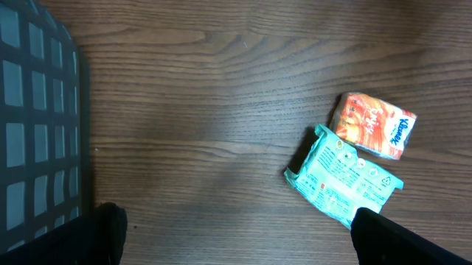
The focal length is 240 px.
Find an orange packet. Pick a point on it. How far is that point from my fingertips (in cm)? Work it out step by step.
Where the fingertips would meet: pixel (234, 217), depth ≈ 9.5 cm
Orange packet: pixel (371, 122), depth ≈ 25.0 cm
Ahead = object depth - fingertip depth = 25.0 - 9.5 = 15.5 cm
Right of the fingertips ≈ 14.2 cm
Down from the fingertips ≈ -4.5 cm
Straight-line distance = √(ahead² + right² + down²) = √(15.5² + 14.2² + (-4.5)²) = 21.5 cm
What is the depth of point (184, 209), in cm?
26.6
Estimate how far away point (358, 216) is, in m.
0.092
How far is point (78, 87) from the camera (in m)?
0.216
